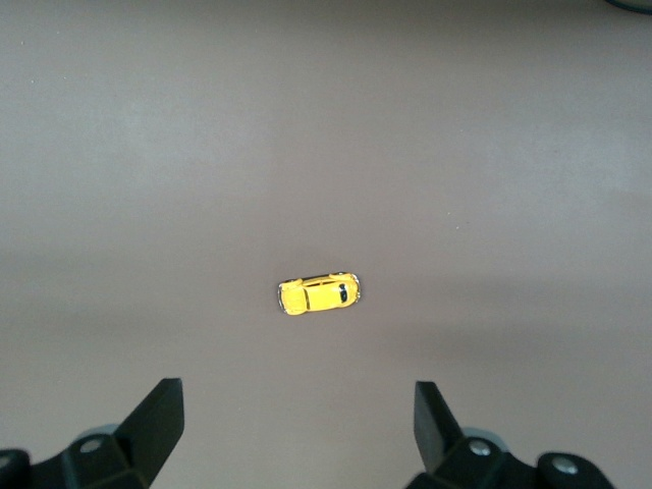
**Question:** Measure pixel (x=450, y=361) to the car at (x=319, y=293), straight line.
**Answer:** around 8.4 inches

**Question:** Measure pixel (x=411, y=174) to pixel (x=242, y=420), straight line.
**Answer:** around 16.8 inches

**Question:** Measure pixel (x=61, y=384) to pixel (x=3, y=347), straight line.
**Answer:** around 3.9 inches

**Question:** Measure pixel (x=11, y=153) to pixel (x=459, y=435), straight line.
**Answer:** around 26.0 inches

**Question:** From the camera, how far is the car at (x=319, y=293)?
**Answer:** around 20.4 inches

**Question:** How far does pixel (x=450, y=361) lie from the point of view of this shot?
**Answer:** around 21.9 inches

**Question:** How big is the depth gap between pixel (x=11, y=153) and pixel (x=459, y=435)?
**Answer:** around 16.6 inches

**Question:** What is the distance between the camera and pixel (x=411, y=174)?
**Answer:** around 20.8 inches

